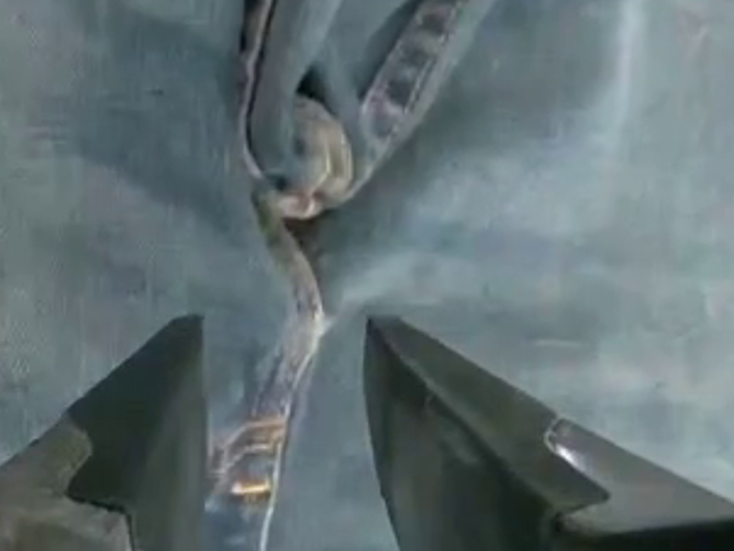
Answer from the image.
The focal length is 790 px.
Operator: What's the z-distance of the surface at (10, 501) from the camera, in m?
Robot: 0.057 meters
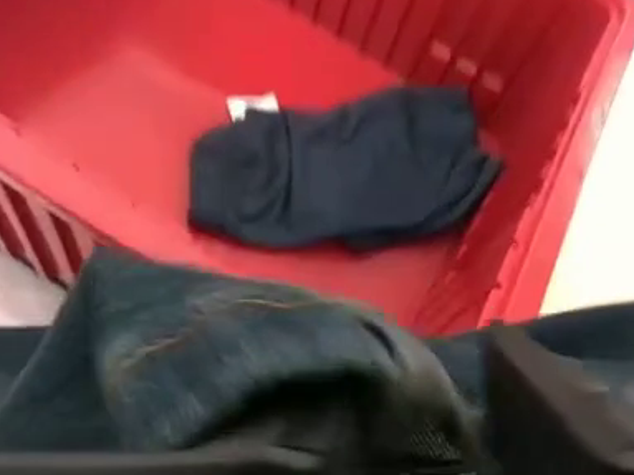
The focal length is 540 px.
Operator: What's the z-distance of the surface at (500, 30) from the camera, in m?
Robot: 0.523 meters
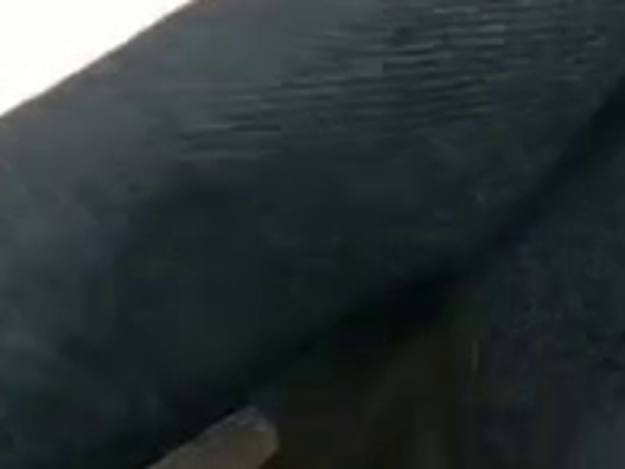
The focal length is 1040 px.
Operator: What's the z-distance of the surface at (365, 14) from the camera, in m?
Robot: 0.095 meters
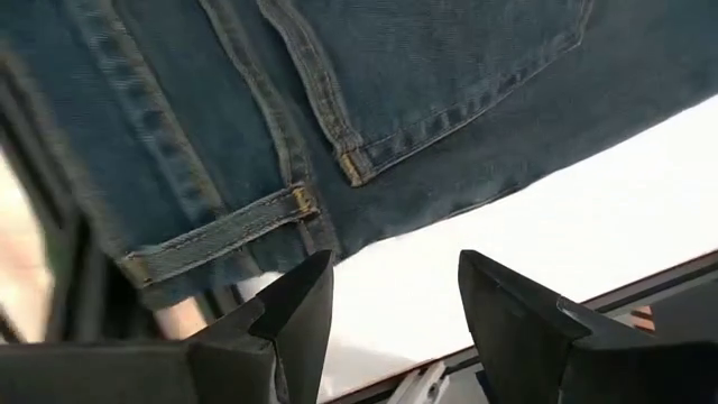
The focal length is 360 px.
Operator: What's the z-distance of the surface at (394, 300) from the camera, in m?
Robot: 0.237 meters
